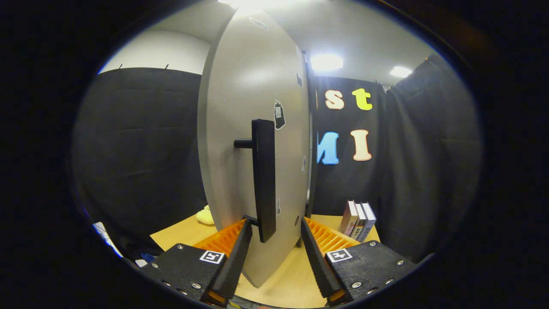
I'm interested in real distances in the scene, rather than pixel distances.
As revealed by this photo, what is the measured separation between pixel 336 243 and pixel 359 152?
1.043 m

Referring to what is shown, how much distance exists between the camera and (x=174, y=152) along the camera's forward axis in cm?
86.6

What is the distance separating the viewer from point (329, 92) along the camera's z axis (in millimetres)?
1007

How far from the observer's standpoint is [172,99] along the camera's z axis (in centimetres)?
77.2

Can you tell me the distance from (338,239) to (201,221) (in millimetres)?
810

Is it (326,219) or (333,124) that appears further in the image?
(333,124)

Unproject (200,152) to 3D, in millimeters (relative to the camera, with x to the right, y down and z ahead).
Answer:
(-64, -8, 103)

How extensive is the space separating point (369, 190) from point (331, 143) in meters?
0.521

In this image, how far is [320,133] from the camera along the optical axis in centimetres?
104.1

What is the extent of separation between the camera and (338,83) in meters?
0.979

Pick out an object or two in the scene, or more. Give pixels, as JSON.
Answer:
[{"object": "wooden table", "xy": [291, 274]}]

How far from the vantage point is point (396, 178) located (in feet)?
2.302

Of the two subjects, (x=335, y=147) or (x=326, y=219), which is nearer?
(x=326, y=219)

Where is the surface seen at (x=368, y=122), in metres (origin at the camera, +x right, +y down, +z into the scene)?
(0.714, -0.339, 0.918)

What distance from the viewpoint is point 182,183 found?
3.037 feet

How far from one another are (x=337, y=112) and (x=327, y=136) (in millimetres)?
245

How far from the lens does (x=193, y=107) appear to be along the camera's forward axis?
3.167 ft
